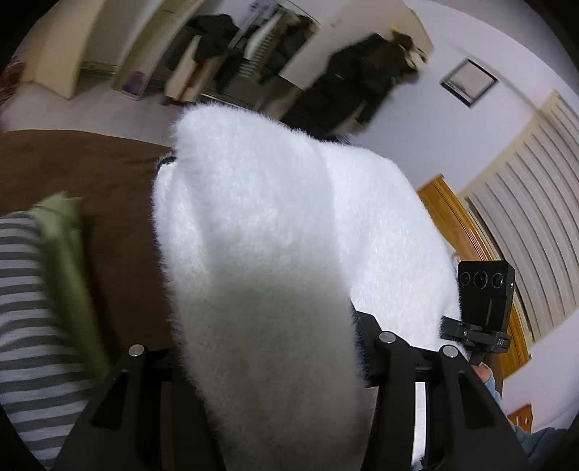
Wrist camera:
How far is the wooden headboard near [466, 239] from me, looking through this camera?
That's 105.1 centimeters.

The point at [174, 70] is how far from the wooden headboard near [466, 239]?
I'd say 232.0 centimeters.

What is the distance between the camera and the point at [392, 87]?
147.5 centimeters from the camera.

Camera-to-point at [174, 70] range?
I'd say 113.2 centimeters.

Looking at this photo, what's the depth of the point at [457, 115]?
Around 109.5 centimeters.

